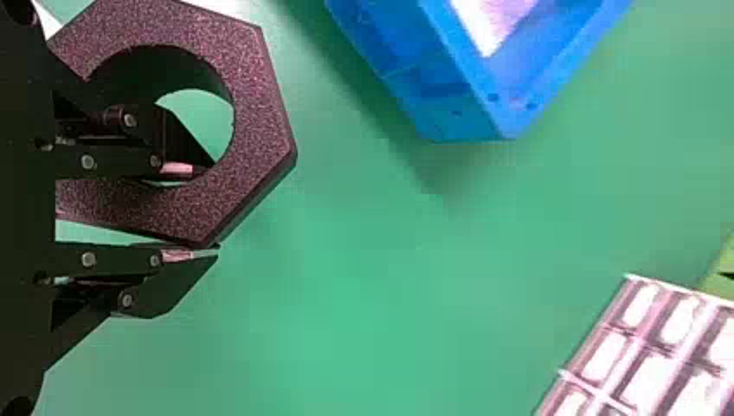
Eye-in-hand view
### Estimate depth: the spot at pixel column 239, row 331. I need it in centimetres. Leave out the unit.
31

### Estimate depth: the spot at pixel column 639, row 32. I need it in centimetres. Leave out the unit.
44

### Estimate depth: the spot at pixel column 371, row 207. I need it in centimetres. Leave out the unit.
34

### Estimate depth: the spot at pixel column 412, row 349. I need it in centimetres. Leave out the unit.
38

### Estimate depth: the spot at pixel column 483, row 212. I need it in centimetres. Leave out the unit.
39

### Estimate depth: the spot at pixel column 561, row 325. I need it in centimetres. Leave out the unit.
46

